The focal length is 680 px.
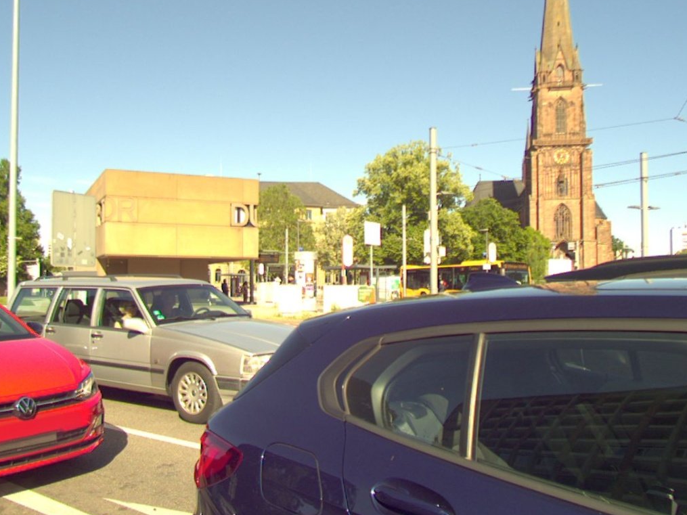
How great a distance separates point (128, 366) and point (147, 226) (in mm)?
31757

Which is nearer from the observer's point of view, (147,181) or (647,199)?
(647,199)

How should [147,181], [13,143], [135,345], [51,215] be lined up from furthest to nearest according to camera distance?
1. [147,181]
2. [13,143]
3. [51,215]
4. [135,345]

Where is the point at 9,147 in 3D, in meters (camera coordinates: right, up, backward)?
(-8.01, 2.56, -15.55)

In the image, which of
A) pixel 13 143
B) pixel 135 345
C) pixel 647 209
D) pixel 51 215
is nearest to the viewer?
pixel 135 345

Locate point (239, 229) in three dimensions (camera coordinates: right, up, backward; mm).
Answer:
(-6306, 1688, -40016)

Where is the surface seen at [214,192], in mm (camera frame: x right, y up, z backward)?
(-7655, 3731, -39400)

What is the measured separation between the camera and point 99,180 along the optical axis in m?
38.4

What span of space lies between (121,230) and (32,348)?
33.4 metres

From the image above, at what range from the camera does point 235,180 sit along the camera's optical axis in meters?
40.1

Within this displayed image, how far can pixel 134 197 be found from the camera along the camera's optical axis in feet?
122

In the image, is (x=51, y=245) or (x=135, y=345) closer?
(x=135, y=345)

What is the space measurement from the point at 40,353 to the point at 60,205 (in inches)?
403

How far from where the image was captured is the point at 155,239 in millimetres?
37648

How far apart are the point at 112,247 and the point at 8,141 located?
21.7 metres

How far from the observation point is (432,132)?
26.0m

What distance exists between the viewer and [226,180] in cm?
3975

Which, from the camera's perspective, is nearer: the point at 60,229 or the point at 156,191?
the point at 60,229

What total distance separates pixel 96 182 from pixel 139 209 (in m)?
4.64

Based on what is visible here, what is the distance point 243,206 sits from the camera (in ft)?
132

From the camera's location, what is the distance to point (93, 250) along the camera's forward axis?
14884 mm

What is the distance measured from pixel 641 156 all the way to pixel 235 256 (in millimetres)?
21775

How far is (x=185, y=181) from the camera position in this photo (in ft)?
127
